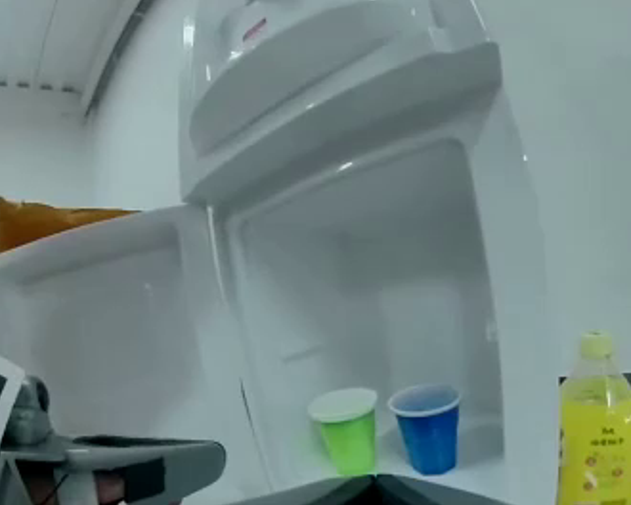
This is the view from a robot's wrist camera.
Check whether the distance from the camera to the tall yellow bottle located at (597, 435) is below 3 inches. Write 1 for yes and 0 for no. 0
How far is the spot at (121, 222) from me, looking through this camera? 11.4 inches
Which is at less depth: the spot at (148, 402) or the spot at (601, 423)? The spot at (601, 423)
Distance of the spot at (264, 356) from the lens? 10.8 inches
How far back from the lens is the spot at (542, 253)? 5.5 inches
